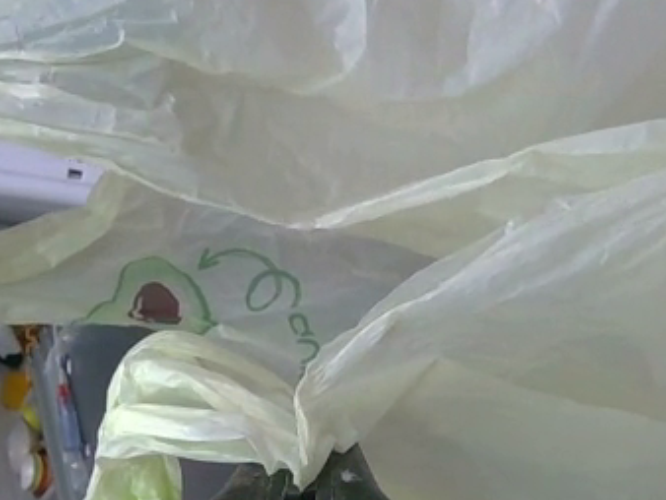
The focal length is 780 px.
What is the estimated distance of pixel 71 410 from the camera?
0.913 meters

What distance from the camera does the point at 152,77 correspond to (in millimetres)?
150

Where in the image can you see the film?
[497, 313]

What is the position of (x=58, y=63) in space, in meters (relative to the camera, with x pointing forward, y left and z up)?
(0.142, 0.049, 0.033)

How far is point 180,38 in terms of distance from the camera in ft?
0.489

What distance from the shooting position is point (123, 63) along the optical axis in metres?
0.147

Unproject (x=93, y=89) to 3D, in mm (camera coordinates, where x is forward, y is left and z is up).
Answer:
(144, 43, 29)

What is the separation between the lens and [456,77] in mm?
176

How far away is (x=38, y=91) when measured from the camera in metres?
0.140

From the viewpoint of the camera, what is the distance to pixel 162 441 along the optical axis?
13.4cm

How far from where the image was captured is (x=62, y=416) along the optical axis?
93.7 cm
